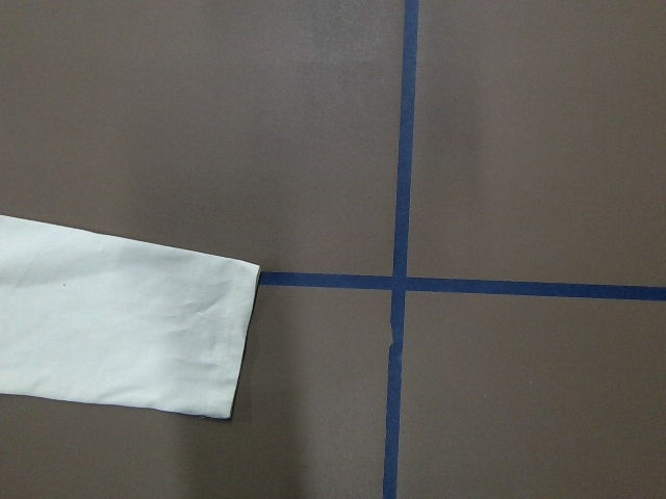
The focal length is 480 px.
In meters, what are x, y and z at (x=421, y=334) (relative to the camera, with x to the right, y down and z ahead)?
(0.064, 0.064, 0.354)

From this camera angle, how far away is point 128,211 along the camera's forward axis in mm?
357

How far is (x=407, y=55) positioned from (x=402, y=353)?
0.718 feet

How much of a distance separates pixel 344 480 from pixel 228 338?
137mm

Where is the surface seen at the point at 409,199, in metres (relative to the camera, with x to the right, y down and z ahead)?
(0.055, -0.036, 0.352)

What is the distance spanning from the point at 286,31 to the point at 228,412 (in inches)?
11.14

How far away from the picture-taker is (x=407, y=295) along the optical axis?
1.161 ft

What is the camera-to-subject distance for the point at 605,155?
1.144ft

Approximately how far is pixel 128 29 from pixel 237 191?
145mm

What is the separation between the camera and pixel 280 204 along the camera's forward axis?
354mm

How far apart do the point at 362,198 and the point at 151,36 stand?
19.6 cm

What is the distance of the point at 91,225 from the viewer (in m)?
0.358

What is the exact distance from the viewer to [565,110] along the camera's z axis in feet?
1.145

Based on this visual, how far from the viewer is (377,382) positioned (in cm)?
35.5

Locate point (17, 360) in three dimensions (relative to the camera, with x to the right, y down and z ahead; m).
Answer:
(-0.237, 0.084, 0.359)

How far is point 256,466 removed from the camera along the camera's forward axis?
1.177 feet

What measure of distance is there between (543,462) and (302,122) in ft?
1.009

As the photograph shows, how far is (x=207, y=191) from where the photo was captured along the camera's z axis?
1.166 feet
